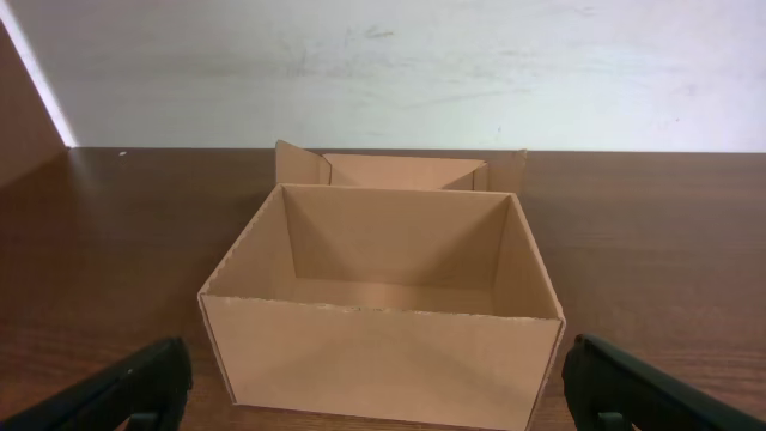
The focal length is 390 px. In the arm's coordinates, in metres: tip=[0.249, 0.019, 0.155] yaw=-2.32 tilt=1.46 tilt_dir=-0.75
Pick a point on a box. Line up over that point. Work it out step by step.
Box: pixel (360, 340)
Spot straight below the gripper: below the picture
Gap right in the picture: about -0.013 m
Gap up in the picture: about 0.083 m
Picture right, in the arm's axes = (cos(yaw), sin(yaw)) = (cos(-2.32), sin(-2.32)) = (-0.681, -0.732)
Picture up, in the arm's axes = (-sin(yaw), cos(yaw)) = (0.732, -0.681)
Move = gap right * picture right + gap up * picture up = -0.013 * (-0.681, -0.732) + 0.083 * (0.732, -0.681) = (0.070, -0.047) m
New position = tip + move = (0.249, 0.019) + (0.070, -0.047) = (0.319, -0.028) m
Length of the move = sqrt(0.070^2 + (-0.047)^2) = 0.084 m
Lined up before the move (within 0.02 m)? 0.084 >= 0.02, so no
